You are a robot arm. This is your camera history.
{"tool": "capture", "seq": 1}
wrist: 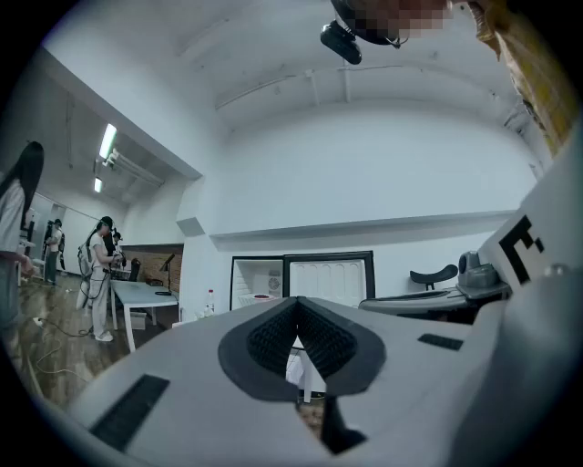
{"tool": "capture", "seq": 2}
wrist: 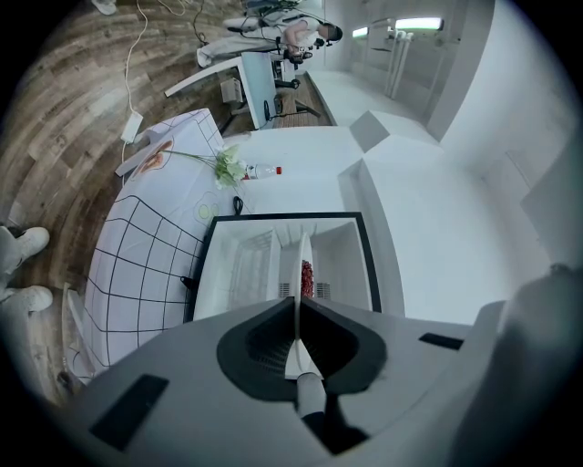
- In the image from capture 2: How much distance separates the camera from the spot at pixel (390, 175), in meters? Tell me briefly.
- It's 0.70 m away.
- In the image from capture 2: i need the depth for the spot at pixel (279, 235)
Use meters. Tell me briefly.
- 0.44 m, roughly.
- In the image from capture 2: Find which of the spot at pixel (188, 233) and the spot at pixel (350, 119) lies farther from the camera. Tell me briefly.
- The spot at pixel (350, 119) sits farther back.
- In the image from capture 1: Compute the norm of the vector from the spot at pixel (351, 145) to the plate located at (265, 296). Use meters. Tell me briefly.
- Somewhere around 1.38 m.
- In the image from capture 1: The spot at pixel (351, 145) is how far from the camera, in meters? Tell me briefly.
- Close to 1.05 m.
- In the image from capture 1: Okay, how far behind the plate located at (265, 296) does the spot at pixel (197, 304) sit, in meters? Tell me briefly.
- Around 0.29 m, I think.
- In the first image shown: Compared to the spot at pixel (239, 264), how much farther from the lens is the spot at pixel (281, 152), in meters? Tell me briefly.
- 0.40 m.
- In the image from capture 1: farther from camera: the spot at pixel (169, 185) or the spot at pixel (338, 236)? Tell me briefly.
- The spot at pixel (169, 185), I'd say.
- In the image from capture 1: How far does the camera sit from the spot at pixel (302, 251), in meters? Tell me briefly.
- It's roughly 1.10 m from the lens.
